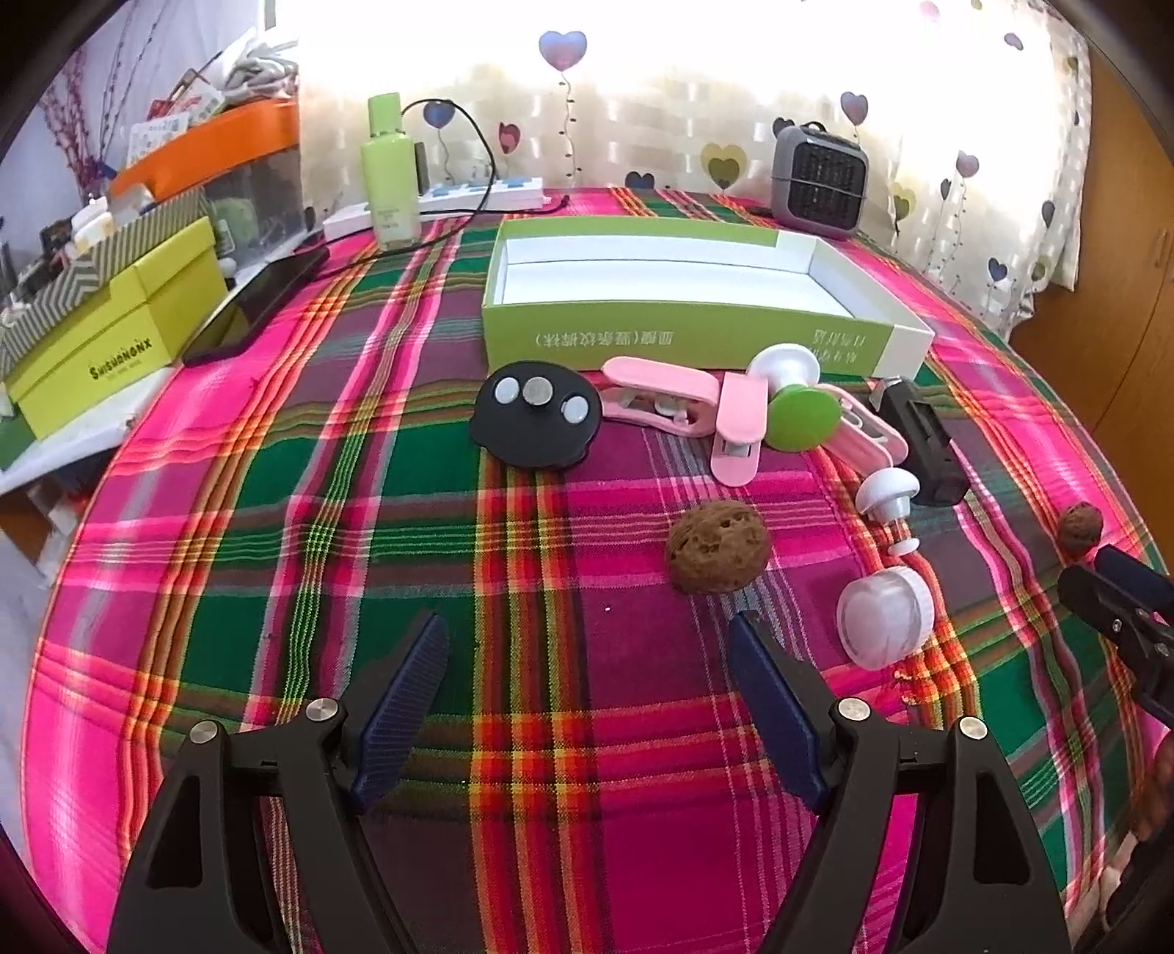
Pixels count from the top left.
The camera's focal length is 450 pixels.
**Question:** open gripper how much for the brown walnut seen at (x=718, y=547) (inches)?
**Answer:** 1.1in.

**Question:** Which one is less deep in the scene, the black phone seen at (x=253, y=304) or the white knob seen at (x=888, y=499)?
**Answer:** The white knob.

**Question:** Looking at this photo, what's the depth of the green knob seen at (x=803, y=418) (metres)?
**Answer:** 0.154m.

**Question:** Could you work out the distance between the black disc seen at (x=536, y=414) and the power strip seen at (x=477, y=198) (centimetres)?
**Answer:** 38.2cm.

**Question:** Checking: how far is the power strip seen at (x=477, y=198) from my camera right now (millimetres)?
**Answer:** 389mm.

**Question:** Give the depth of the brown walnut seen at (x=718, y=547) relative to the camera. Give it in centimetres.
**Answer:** 11.4cm.

